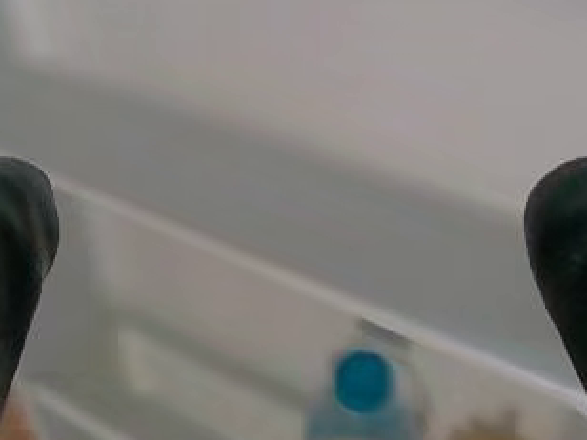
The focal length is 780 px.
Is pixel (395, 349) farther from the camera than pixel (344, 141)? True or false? true
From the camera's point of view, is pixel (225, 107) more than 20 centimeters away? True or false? true
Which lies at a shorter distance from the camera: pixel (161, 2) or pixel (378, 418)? pixel (161, 2)
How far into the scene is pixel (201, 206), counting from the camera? 33.1 centimeters
